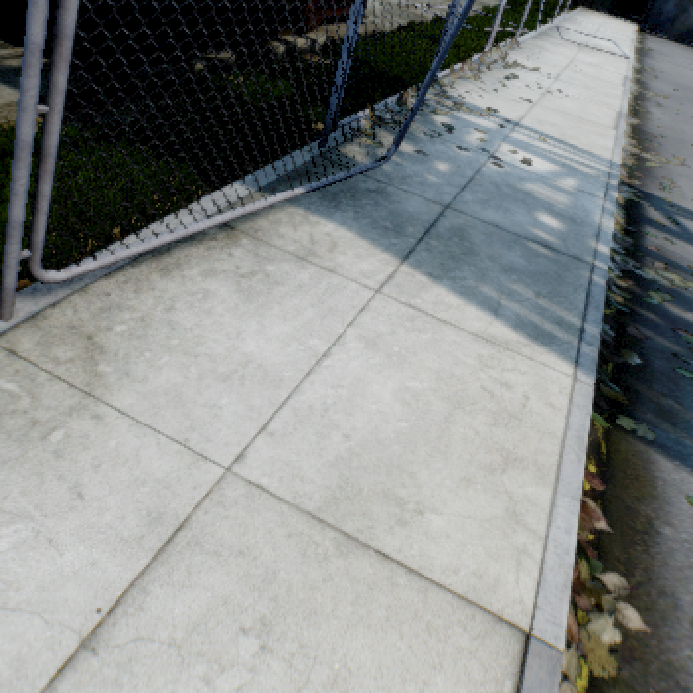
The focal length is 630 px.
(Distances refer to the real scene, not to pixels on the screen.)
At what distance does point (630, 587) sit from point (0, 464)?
2.79m

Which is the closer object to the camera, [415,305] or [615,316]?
[415,305]

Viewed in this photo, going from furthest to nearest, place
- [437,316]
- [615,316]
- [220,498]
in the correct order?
[615,316] → [437,316] → [220,498]

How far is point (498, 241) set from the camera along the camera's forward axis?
529 centimetres

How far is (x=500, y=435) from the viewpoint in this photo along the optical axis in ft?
11.0

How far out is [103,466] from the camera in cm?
260

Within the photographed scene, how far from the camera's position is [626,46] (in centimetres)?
2076

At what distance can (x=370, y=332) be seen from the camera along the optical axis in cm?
379

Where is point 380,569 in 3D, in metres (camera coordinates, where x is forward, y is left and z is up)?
(2.55, -0.13, -0.86)

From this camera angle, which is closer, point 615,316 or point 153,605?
point 153,605

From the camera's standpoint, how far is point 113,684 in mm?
2018

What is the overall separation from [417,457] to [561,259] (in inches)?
117

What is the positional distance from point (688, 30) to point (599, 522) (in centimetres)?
3640

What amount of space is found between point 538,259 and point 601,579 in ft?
9.30

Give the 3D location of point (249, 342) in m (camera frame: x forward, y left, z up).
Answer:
(3.44, 0.52, 0.03)

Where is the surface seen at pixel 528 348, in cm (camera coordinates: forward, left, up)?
(408, -117, 0)

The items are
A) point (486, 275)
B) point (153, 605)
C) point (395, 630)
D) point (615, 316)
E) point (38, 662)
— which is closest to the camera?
point (38, 662)

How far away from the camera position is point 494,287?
4627 millimetres

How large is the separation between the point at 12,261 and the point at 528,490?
8.61 feet

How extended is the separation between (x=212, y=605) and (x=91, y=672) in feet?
1.36

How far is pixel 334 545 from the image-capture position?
259cm

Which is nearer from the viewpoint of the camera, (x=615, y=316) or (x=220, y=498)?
(x=220, y=498)

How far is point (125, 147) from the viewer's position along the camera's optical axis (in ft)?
16.1
